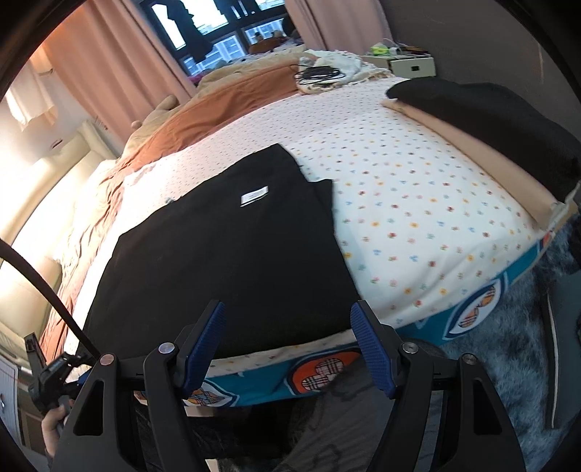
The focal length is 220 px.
Estimate the camera's range to the spot at [167, 153]. Answer: About 0.931 m.
Which is the far one, the spot at [428, 245] or the spot at [397, 369]? Answer: The spot at [428, 245], it's more distant.
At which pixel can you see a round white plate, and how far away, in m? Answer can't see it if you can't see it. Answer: can't see it
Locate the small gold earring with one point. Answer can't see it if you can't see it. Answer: can't see it
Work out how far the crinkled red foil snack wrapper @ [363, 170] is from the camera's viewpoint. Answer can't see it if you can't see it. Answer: can't see it
